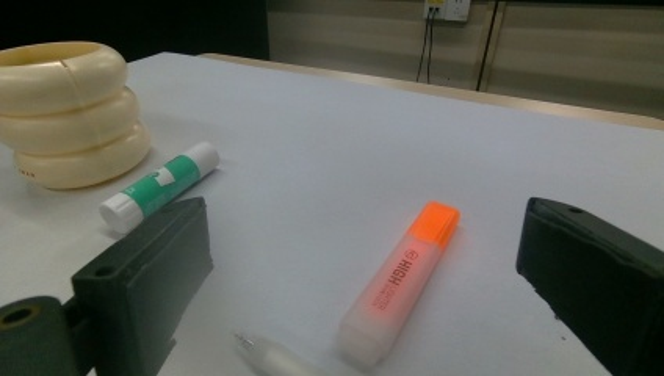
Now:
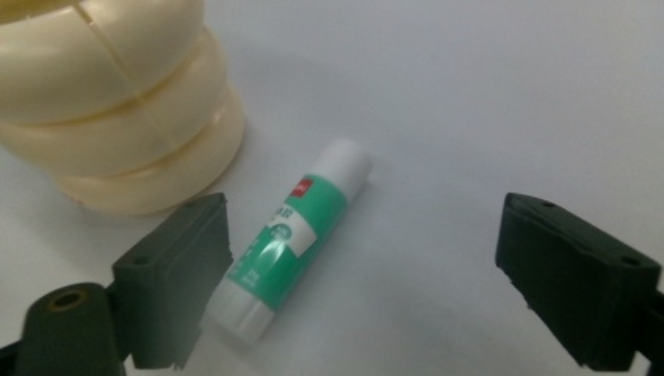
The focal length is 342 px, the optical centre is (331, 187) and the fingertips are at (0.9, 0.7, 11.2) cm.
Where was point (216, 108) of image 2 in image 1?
[130, 128]
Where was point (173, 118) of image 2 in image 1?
[101, 123]
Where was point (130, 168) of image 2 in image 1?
[70, 149]
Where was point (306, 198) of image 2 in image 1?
[172, 162]
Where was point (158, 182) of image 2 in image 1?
[87, 163]
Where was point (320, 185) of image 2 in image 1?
[183, 159]
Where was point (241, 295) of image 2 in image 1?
[122, 196]
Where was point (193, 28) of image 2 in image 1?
[119, 81]
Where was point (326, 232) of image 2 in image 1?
[181, 181]
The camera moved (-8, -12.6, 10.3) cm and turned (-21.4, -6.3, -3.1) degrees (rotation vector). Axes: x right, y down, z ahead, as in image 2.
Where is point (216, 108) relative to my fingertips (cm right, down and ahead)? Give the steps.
In image 1: (130, 128)
Lens distortion: small
Corrected for the turn = (130, 128) rotated by (21.4, 6.3, 3.1) degrees = (160, -23)
Shift in y = -23 - 108 = -131 px
Pixels from centre = -23 - 187 = -210 px
Depth = (focal length · move down - pixels from centre · move ahead) / shift = (342 · (-12.6) - (-210) · 10.3) / (-131) = (-4309.2 - (-2163)) / (-131) = -2146.2 / (-131) = 16.4 cm
Right of the camera = (x - centre x) · depth / focal length = (216 - 331) · 16.4 / 342 = -5.5 cm
Down from the camera = (y - centre y) · depth / focal length = (108 - 187) · 16.4 / 342 = -3.8 cm
Offset = (right, down, depth) - fingertips = (-5.5, -3.8, 16.4) - (0.9, 0.7, 11.2) = (-6.4, -4.5, 5.2) cm
Would closing now pinch that exact spot? no
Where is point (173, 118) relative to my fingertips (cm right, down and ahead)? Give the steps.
In image 1: (101, 123)
Lens distortion: small
Corrected for the turn = (101, 123) rotated by (21.4, 6.3, 3.1) degrees = (129, -30)
Shift in y = -30 - 118 = -148 px
Pixels from centre = -30 - 187 = -217 px
Depth = (focal length · move down - pixels from centre · move ahead) / shift = (342 · (-12.6) - (-217) · 10.3) / (-148) = (-4309.2 - (-2235.1)) / (-148) = -2074.1 / (-148) = 14.0 cm
Right of the camera = (x - centre x) · depth / focal length = (173 - 331) · 14.0 / 342 = -6.5 cm
Down from the camera = (y - centre y) · depth / focal length = (118 - 187) · 14.0 / 342 = -2.8 cm
Offset = (right, down, depth) - fingertips = (-6.5, -2.8, 14.0) - (0.9, 0.7, 11.2) = (-7.4, -3.5, 2.8) cm
Would closing now pinch that exact spot? no
